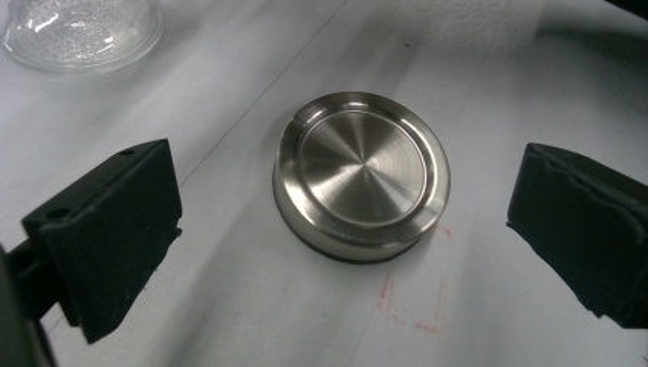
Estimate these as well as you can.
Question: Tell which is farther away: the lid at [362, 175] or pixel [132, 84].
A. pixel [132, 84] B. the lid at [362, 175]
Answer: A. pixel [132, 84]

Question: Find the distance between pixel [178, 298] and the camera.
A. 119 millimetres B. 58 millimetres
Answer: A. 119 millimetres

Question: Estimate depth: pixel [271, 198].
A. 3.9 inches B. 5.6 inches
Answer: B. 5.6 inches

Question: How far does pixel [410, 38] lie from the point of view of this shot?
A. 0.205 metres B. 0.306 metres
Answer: A. 0.205 metres

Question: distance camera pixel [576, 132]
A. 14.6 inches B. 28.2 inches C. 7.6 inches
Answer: C. 7.6 inches

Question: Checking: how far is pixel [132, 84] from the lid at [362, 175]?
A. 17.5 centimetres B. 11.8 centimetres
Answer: B. 11.8 centimetres

